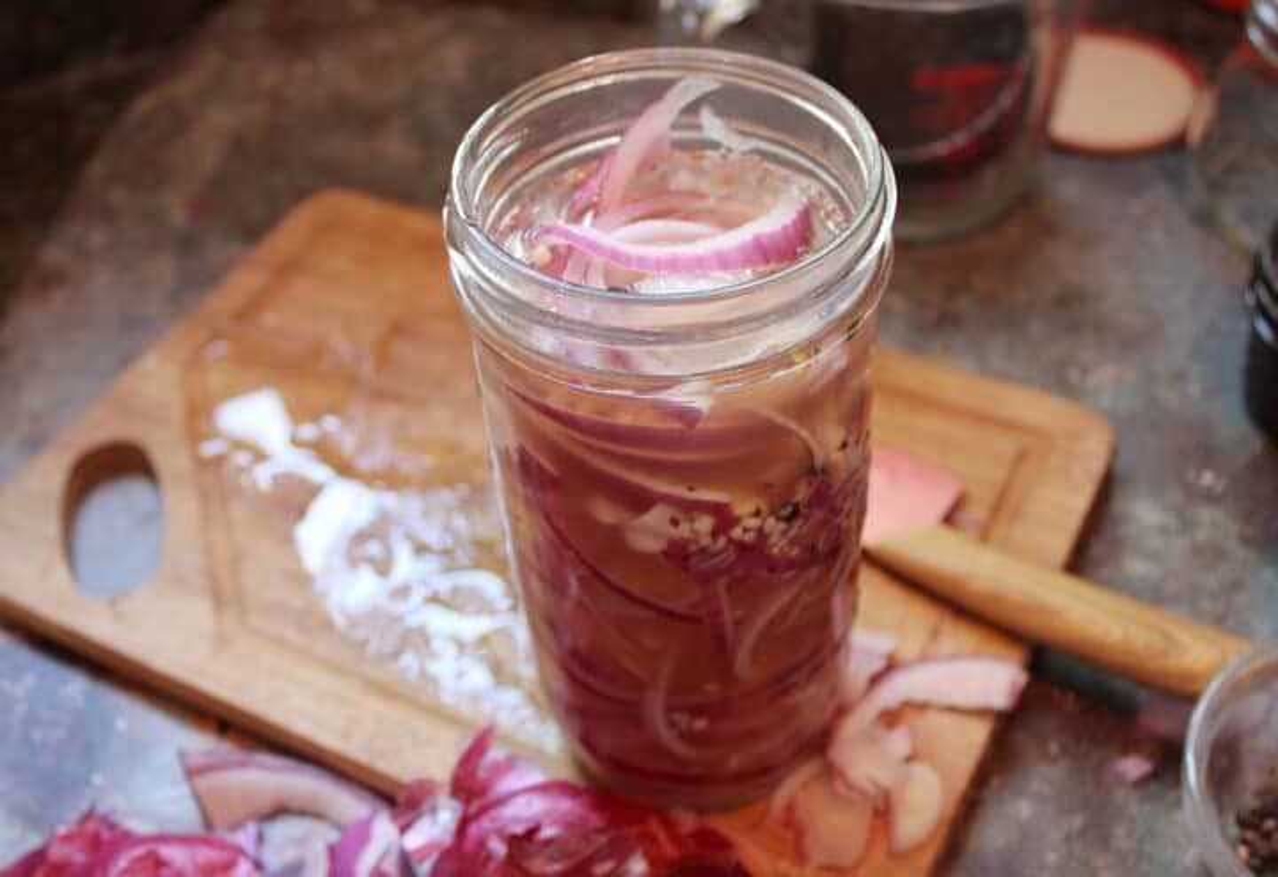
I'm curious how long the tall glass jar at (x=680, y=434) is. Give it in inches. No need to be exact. approximately 6 inches
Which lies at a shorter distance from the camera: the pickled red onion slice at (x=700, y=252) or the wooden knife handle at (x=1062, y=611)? the pickled red onion slice
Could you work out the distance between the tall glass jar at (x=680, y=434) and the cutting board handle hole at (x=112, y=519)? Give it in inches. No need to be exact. approximately 9 inches
